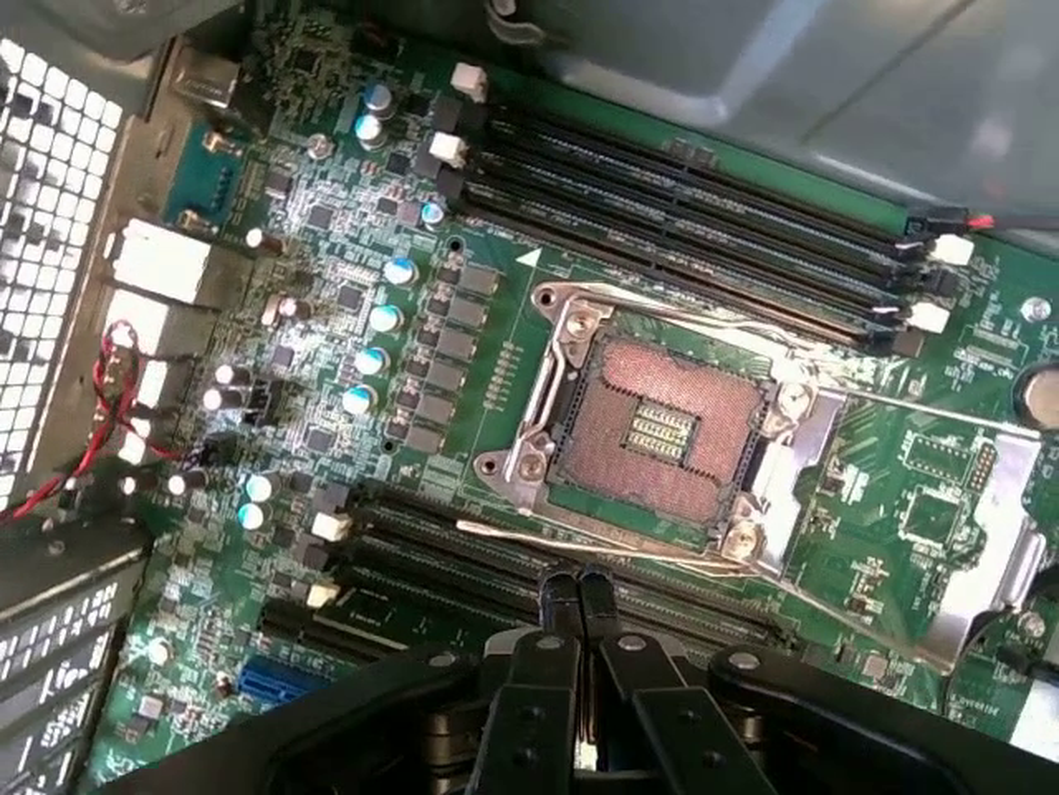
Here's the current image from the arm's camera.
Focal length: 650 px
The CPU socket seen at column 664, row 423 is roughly 8.4 cm across.
